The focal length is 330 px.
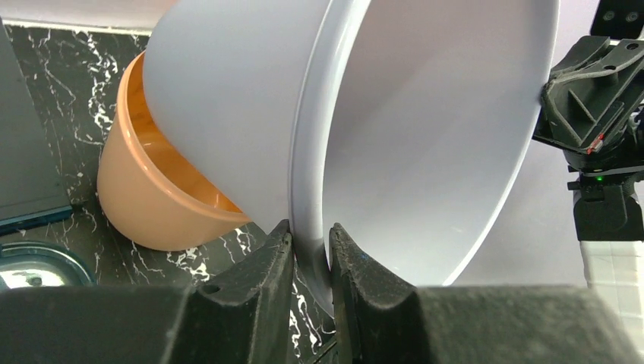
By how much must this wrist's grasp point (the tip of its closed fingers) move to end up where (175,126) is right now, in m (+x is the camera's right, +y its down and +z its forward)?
(-0.091, -0.057, 0.067)

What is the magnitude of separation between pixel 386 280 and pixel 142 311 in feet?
0.200

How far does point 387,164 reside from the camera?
0.268 m

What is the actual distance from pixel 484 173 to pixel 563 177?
0.549 metres

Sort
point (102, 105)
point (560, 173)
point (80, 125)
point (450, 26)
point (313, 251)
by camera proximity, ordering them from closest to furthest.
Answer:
point (313, 251)
point (450, 26)
point (80, 125)
point (102, 105)
point (560, 173)

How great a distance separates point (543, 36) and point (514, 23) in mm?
24

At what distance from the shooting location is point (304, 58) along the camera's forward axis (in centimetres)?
11.7

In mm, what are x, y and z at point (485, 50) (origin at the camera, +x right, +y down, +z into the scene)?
(125, -99, 239)

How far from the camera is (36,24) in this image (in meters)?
0.515

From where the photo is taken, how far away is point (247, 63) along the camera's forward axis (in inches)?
5.80

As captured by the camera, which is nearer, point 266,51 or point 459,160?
point 266,51

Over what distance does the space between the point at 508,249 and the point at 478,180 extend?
0.622 meters

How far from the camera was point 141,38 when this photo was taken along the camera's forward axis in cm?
62.9

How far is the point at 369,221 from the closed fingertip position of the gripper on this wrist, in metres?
0.109

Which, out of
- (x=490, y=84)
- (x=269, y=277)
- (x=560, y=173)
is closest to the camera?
(x=269, y=277)

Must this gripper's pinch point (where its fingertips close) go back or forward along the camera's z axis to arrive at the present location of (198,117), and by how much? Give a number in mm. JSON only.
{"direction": "forward", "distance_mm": 36}

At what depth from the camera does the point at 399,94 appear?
10.14 inches

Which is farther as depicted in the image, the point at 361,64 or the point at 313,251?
the point at 361,64

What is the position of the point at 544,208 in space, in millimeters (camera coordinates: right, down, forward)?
(498, 52, 709)

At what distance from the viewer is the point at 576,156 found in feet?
1.176

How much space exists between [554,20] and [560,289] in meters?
0.265

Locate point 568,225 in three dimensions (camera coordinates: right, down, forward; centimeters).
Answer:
(53.5, 8.6, 68.7)

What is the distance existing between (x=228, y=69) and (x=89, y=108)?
488 mm

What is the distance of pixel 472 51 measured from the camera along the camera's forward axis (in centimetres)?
24.1

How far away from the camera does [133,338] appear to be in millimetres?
30

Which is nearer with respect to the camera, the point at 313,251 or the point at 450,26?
the point at 313,251

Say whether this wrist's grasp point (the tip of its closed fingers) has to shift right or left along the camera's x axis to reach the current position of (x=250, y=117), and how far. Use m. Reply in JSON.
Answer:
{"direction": "left", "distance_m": 0.027}
